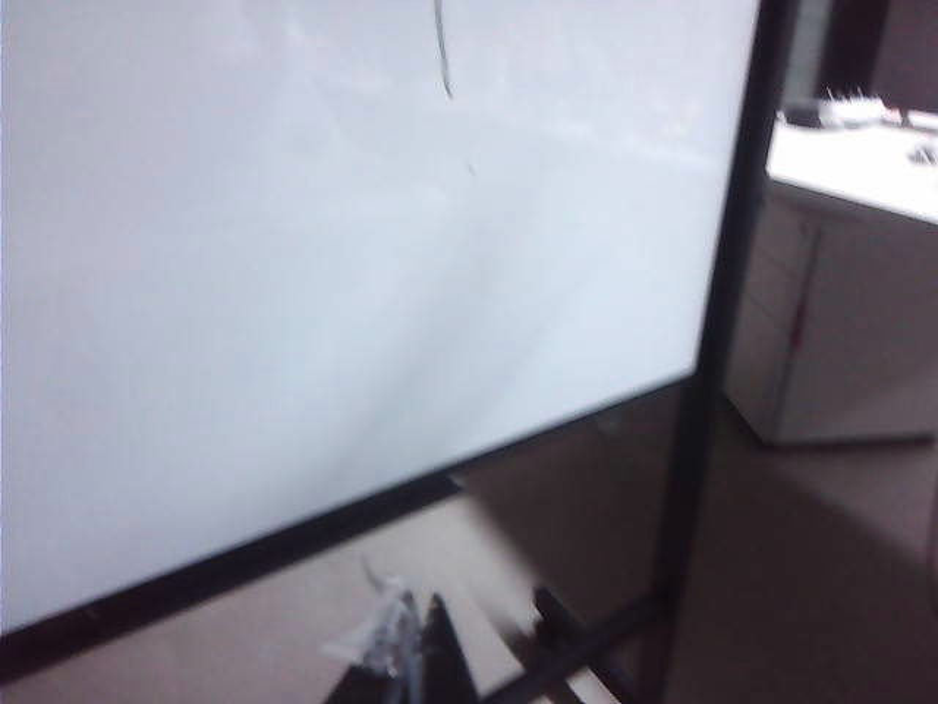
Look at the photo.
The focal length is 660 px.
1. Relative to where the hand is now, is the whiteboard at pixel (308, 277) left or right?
left
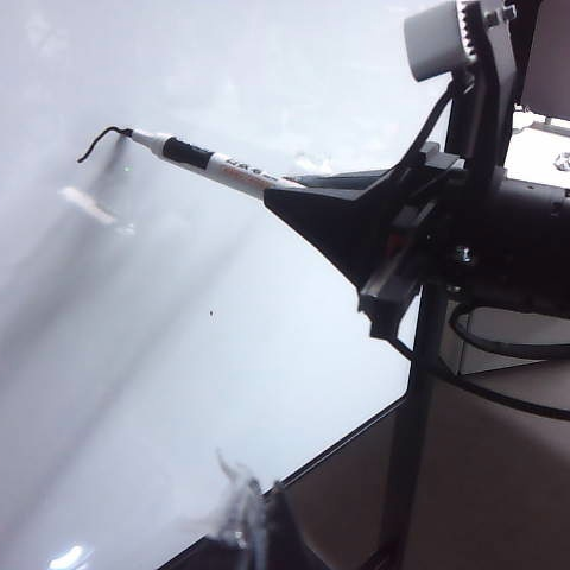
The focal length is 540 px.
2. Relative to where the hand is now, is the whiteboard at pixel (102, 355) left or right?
left
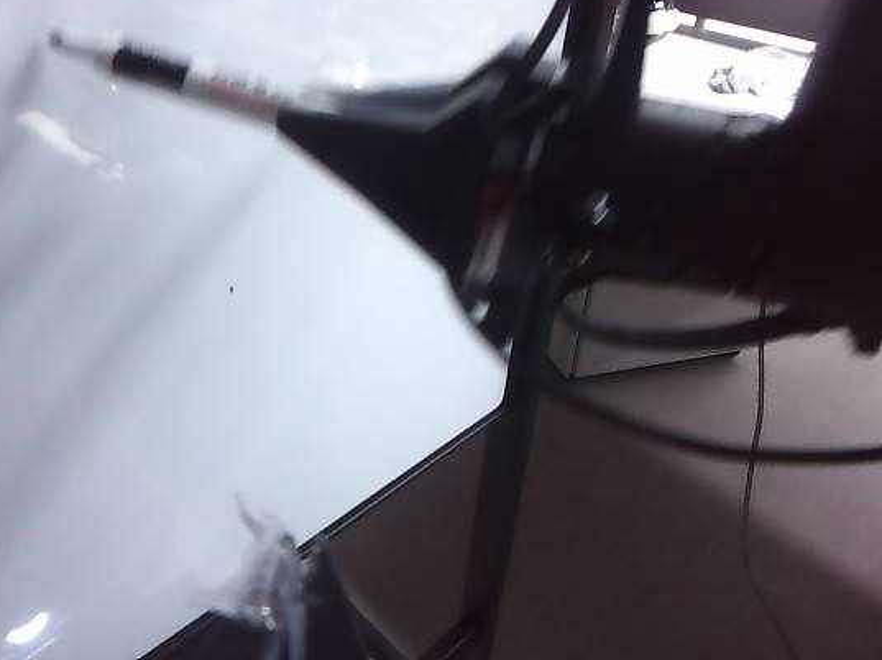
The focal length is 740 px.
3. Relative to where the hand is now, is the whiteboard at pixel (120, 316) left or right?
left
